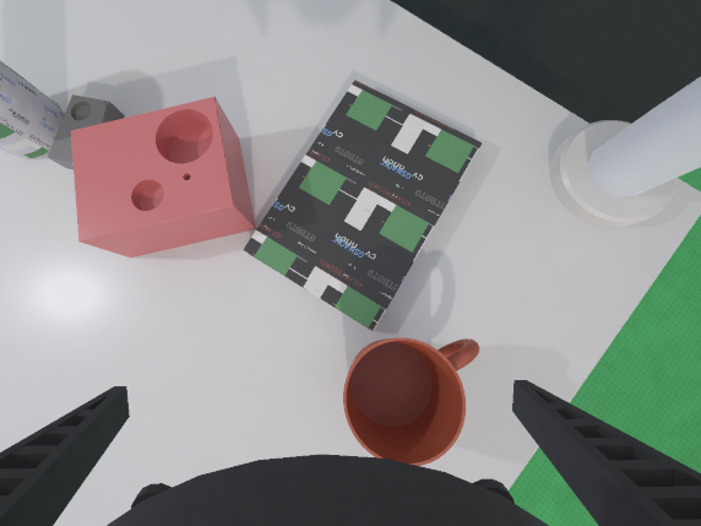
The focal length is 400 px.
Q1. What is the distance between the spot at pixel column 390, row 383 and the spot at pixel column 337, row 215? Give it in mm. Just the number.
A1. 141

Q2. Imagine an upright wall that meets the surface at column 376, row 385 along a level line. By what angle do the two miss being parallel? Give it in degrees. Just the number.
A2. 90

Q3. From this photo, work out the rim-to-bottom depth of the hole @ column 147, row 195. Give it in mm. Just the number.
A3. 12

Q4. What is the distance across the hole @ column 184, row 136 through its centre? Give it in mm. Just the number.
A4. 45

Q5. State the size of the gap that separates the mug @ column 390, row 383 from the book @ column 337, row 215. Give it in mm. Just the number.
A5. 8

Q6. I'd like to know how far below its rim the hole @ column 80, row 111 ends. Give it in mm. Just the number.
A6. 6

